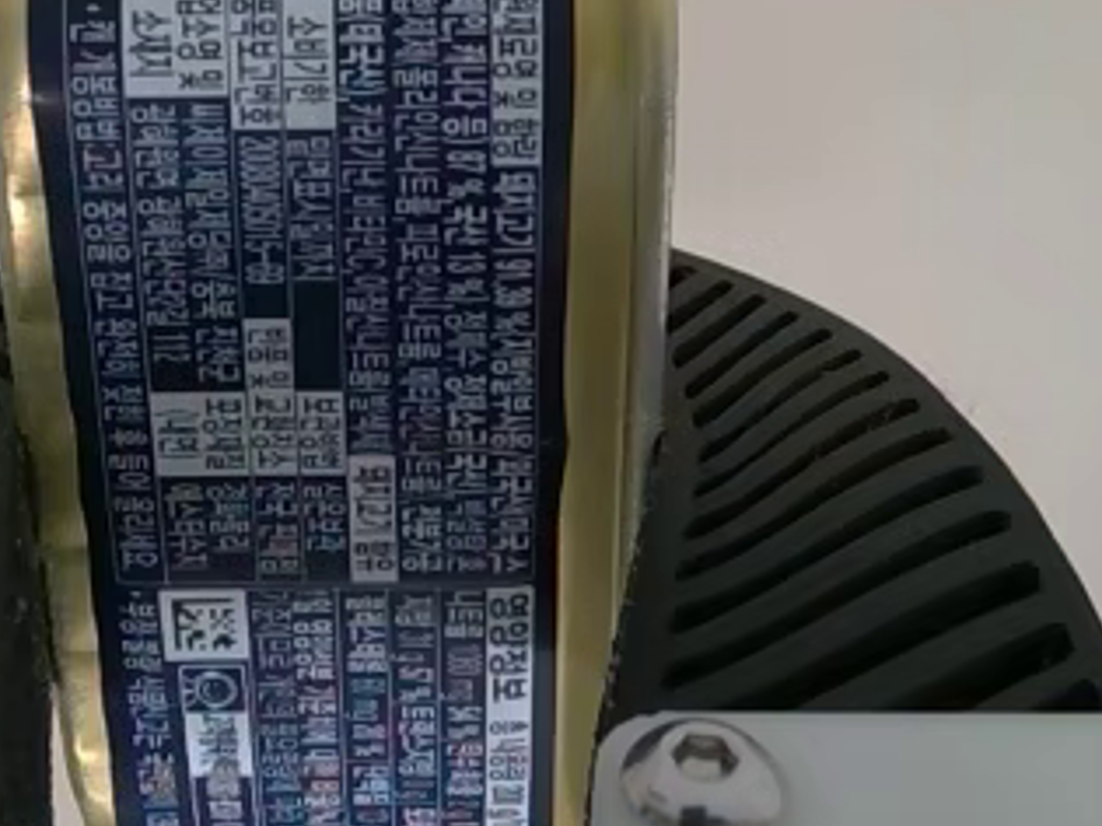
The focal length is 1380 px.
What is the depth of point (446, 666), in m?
0.105
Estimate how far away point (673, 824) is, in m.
0.061
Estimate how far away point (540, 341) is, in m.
0.096
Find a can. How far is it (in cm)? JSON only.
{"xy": [323, 110], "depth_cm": 9.2}
